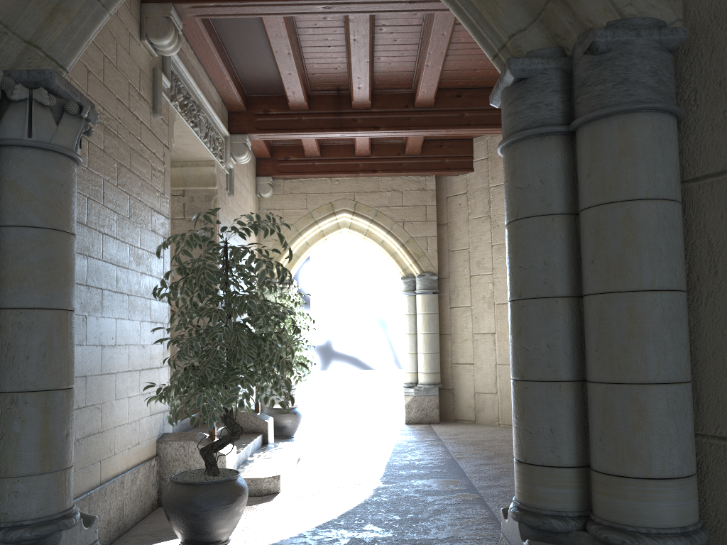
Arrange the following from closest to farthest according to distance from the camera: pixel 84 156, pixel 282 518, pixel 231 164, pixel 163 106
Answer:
pixel 84 156 < pixel 282 518 < pixel 163 106 < pixel 231 164

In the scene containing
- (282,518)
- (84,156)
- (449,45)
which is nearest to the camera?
(84,156)

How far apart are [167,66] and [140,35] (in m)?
0.39

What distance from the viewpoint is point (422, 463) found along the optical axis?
16.1ft

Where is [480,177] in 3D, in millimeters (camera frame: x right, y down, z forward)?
(1366, -1443, 7313)

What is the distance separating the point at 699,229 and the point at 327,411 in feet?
24.7

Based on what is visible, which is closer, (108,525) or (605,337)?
(605,337)

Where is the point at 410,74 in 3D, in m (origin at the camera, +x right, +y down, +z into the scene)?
(0.42, -2.03, 5.60)

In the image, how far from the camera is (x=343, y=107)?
233 inches

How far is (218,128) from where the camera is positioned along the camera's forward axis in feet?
18.0

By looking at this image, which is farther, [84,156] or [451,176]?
[451,176]

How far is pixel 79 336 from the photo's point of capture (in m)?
2.78

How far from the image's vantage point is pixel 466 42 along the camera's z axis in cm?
503

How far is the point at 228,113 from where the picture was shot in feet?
19.5

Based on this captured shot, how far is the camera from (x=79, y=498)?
2.72 metres

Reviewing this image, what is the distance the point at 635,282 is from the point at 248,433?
421cm

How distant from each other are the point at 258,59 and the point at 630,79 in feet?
13.7

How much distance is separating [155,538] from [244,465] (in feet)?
4.13

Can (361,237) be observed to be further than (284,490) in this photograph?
Yes

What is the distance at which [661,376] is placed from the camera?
156cm

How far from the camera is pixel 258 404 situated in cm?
547

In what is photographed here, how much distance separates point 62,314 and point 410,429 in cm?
538

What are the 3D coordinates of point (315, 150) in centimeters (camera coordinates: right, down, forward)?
(-54, -172, 715)
